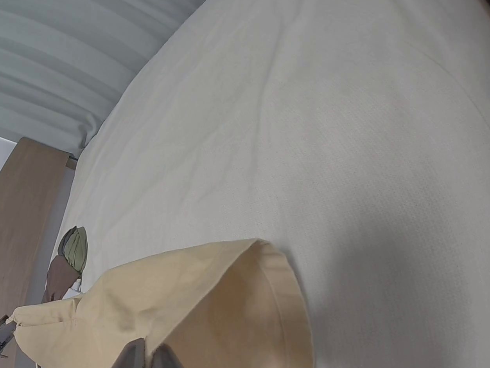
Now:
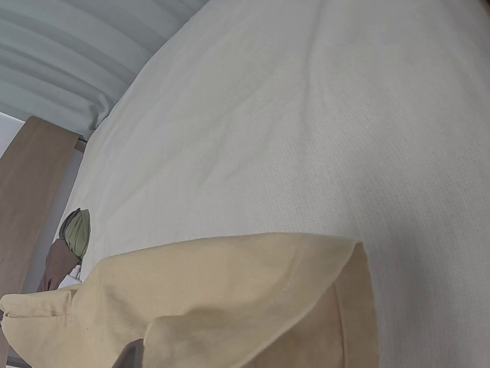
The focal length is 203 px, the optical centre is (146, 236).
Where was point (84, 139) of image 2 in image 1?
[74, 158]
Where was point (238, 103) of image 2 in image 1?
[206, 136]
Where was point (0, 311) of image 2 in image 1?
[13, 322]
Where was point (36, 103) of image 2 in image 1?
[27, 125]
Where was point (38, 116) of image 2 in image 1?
[29, 137]
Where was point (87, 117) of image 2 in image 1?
[76, 136]
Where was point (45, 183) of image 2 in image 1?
[39, 202]
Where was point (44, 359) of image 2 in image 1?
[55, 359]
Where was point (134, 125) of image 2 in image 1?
[122, 147]
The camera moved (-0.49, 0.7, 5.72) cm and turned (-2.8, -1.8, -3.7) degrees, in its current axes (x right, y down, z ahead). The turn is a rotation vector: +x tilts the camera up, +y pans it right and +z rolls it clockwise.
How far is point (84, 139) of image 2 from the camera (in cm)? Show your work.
In image 1: (74, 158)
Lens distortion: too large to triangulate
Depth ≈ 137.9 cm
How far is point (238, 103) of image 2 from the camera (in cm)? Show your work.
In image 1: (206, 136)
Lens distortion: too large to triangulate
Depth ≈ 20.9 cm
